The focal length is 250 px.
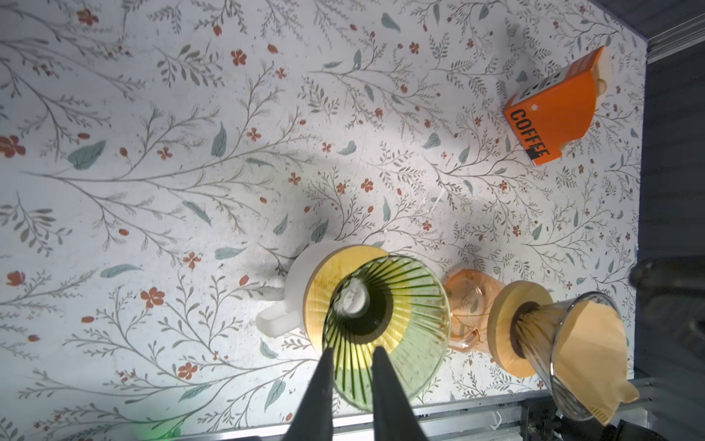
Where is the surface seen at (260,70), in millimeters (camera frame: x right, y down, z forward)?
(-105, -160, 280)

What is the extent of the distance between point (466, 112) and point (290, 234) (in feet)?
1.042

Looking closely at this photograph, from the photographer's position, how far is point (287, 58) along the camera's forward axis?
291 millimetres

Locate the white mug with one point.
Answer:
[297, 275]

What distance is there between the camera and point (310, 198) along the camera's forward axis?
29.8 cm

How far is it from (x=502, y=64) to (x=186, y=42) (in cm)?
45.5

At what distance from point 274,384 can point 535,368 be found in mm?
272

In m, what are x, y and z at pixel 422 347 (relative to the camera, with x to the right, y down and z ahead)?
(0.055, 0.092, 0.192)

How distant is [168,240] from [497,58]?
52.6 cm

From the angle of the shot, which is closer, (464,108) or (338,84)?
(338,84)

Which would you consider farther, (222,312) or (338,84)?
(338,84)

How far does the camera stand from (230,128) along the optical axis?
26.9 centimetres

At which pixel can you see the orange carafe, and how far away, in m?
(465, 301), 0.370 m

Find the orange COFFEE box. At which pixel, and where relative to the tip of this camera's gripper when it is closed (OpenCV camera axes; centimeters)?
(549, 110), offset (28.8, -20.1, 26.6)

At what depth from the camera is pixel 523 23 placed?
431mm

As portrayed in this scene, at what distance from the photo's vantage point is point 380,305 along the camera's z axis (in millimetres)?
222

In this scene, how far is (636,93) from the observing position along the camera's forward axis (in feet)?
1.803

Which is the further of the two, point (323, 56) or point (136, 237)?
point (323, 56)

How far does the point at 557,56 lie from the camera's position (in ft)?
1.514

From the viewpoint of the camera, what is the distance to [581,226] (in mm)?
475

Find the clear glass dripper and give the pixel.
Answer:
(536,338)
